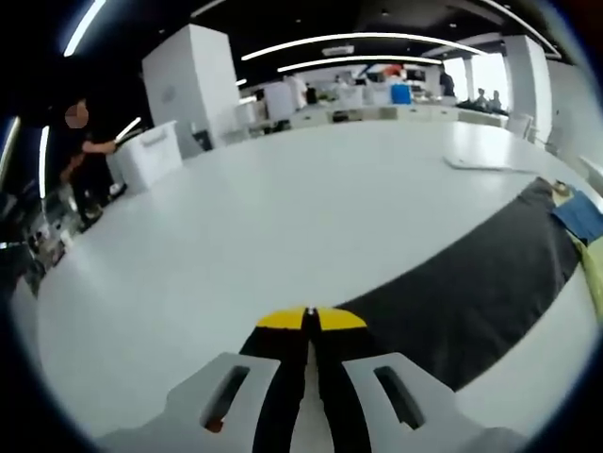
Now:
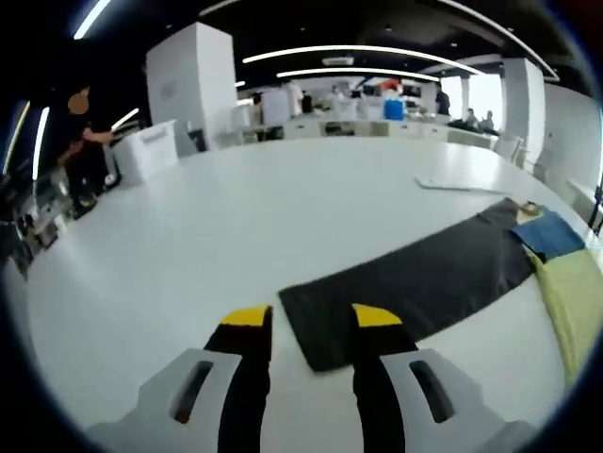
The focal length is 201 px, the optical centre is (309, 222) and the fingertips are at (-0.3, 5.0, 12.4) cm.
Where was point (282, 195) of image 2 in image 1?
[293, 187]
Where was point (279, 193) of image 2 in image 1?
[290, 185]
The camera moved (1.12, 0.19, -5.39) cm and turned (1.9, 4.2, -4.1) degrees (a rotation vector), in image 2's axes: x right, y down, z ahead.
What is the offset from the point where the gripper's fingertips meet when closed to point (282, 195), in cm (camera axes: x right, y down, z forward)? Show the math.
In image 1: (293, 187)
Lens distortion: small
Corrected for the turn = (293, 187) rotated by (-1.9, -4.2, 4.1) degrees = (281, 192)
Parallax in y = 192 - 195 = -3 px, too small to triangulate
Depth by eye ≈ 35.3 cm
Right of the camera = (x - centre x) * depth / focal length = (282 - 309) * 35.3 / 201 = -4.7 cm
Down from the camera = (y - centre y) * depth / focal length = (195 - 222) * 35.3 / 201 = -4.7 cm
From the fingertips = (right, down, depth) - fingertips = (-4.7, -4.7, 35.3) - (-0.3, 5.0, 12.4) = (-4.4, -9.7, 22.9) cm
Between the fingers? no
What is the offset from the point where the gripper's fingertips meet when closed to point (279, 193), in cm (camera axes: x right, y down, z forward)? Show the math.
In image 1: (290, 185)
Lens distortion: small
Corrected for the turn = (290, 185) rotated by (-1.9, -4.2, 4.1) degrees = (278, 190)
Parallax in y = 190 - 193 = -3 px, too small to triangulate
Depth by eye ≈ 36.4 cm
Right of the camera = (x - centre x) * depth / focal length = (279 - 309) * 36.4 / 201 = -5.4 cm
Down from the camera = (y - centre y) * depth / focal length = (193 - 222) * 36.4 / 201 = -5.3 cm
From the fingertips = (right, down, depth) - fingertips = (-5.4, -5.3, 36.4) - (-0.3, 5.0, 12.4) = (-5.1, -10.3, 24.0) cm
Between the fingers? no
